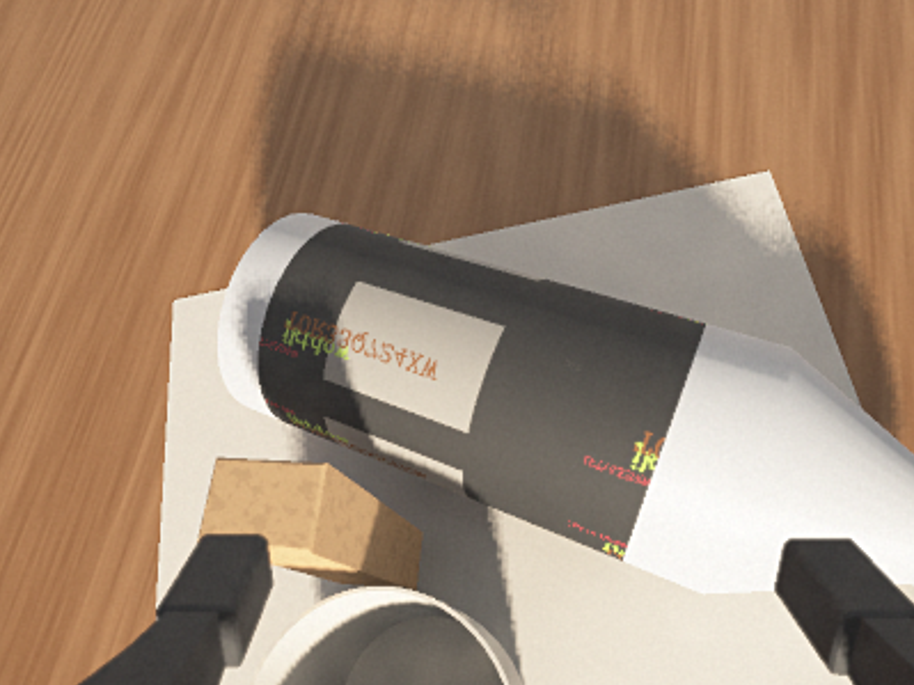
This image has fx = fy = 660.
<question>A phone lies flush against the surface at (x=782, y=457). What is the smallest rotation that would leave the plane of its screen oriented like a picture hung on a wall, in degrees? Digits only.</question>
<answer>63</answer>
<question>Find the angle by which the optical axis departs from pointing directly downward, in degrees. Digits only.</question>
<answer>27</answer>
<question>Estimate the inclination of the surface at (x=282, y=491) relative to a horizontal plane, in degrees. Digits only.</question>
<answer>0</answer>
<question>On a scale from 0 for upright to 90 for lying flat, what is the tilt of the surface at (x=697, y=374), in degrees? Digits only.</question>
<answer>76</answer>
